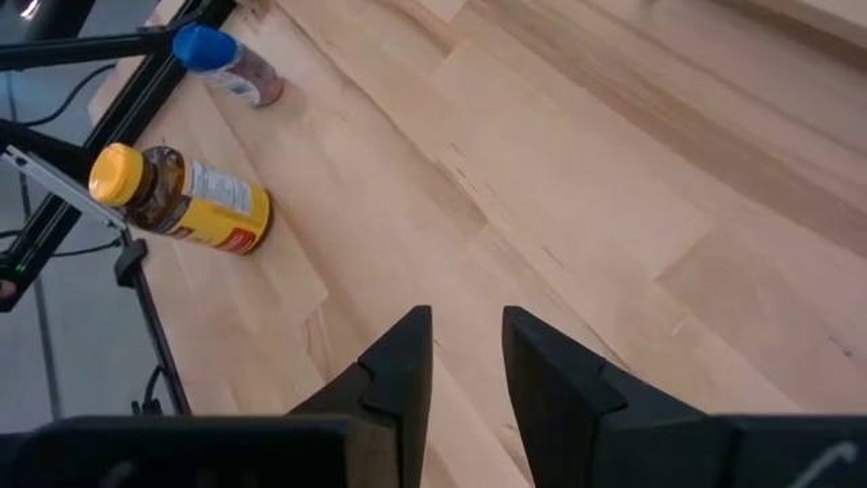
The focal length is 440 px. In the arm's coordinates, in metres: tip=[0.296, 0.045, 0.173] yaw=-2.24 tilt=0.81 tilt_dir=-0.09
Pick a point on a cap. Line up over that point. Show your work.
Cap: pixel (118, 167)
Going straight down, the gripper lands at: (602, 353)
Gap right in the image ≈ -0.302 m
Gap up in the image ≈ 0.135 m
Image right, in the arm's axes = (cos(yaw), sin(yaw)) = (cos(-2.24), sin(-2.24)) = (-0.620, -0.784)
Image up, in the arm's axes = (-sin(yaw), cos(yaw)) = (0.784, -0.620)
Move = gap right × image right + gap up × image up = -0.302 × (-0.620, -0.784) + 0.135 × (0.784, -0.620) = (0.293, 0.153) m
New position = tip + move = (0.296, 0.045) + (0.293, 0.153) = (0.589, 0.198) m
Length of the move = √(0.293² + 0.153²) = 0.331 m
Lined up already (within 0.02 m)? 0.331 ≥ 0.02, so no
